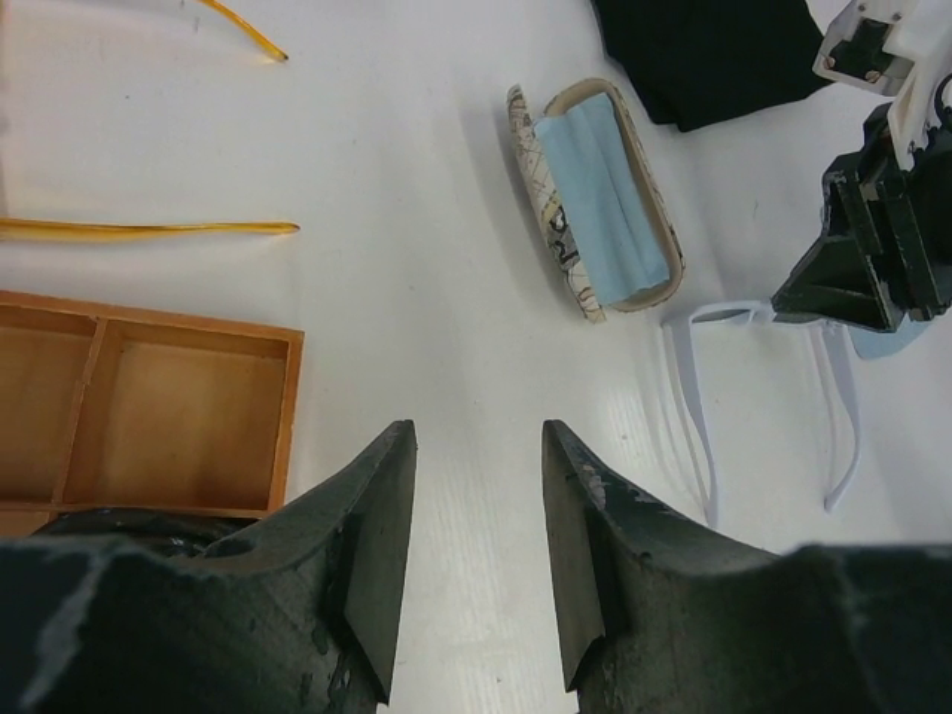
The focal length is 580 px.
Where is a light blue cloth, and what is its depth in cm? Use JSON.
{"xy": [583, 148], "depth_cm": 39.5}
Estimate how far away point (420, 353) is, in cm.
35.0
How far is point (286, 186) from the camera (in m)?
0.343
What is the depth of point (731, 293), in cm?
44.6
